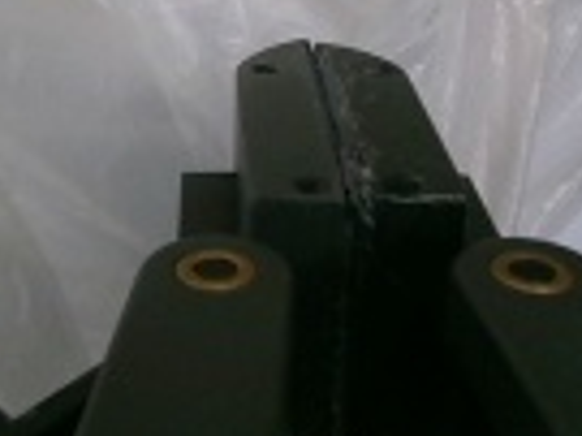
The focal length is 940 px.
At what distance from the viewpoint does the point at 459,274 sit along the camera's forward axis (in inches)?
2.92

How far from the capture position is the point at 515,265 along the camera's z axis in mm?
77

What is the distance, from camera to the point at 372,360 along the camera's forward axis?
8.4 centimetres

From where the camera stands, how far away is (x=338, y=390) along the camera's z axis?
0.275ft

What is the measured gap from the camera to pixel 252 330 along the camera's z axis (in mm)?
67

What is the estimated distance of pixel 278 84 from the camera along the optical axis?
0.323 ft

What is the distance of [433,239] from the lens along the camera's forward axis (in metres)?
0.081

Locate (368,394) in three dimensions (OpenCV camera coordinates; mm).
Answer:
(7, 15, 85)

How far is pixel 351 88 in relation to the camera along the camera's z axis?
0.098 m

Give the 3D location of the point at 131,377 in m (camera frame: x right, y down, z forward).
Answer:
(-0.011, 0.010, 0.063)

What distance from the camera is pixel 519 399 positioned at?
6.4cm
